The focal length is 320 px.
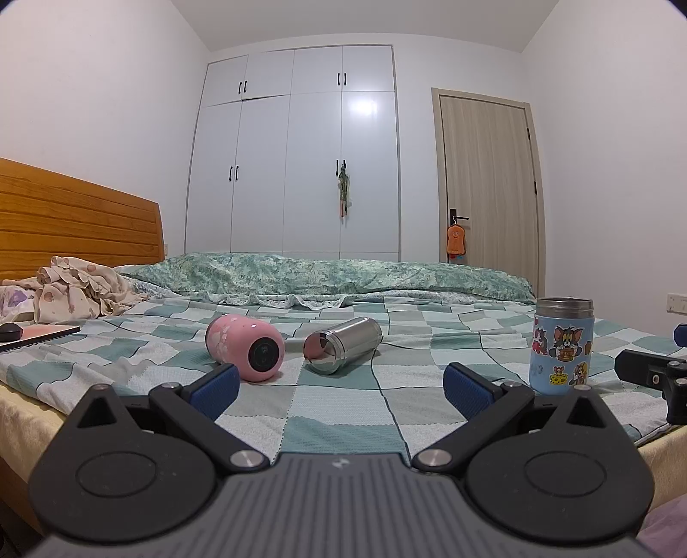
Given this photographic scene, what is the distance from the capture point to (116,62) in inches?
48.62

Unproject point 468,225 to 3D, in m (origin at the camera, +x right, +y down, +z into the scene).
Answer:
(0.956, -0.456, 2.282)

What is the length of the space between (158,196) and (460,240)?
2243 millimetres

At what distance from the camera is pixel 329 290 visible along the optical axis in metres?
1.150

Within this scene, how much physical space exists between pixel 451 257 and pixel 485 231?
1.173 ft

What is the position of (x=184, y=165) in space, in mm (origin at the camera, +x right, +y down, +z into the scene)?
(-1309, -1006, 2308)

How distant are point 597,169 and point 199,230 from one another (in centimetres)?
299.5

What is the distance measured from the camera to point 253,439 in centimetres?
24.0

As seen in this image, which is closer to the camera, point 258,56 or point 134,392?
point 134,392

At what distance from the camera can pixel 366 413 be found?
0.302 metres

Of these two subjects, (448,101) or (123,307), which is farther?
(448,101)

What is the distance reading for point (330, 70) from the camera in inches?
89.75

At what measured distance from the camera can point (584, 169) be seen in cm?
164.4

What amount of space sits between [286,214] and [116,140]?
1.369 metres

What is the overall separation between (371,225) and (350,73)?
134.7 cm

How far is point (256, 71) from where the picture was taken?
2316 mm

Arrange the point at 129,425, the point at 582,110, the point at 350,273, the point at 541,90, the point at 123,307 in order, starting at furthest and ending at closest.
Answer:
1. the point at 541,90
2. the point at 582,110
3. the point at 350,273
4. the point at 123,307
5. the point at 129,425

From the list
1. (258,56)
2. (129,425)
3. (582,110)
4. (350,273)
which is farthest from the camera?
(258,56)

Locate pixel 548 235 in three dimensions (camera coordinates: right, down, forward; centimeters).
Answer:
(168.5, -41.1, 221.5)

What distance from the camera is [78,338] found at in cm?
49.9

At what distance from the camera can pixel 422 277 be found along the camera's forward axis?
1.153 m

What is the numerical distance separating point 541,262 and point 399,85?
6.104 ft
